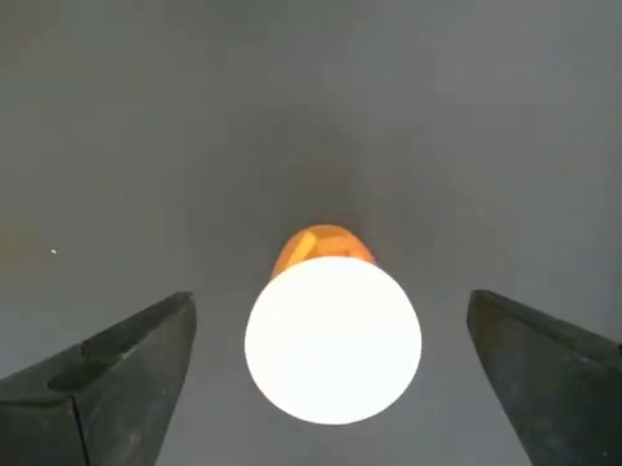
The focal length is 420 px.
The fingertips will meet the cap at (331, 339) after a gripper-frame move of 0.0 cm to the left, 0.7 cm down and 0.4 cm back.
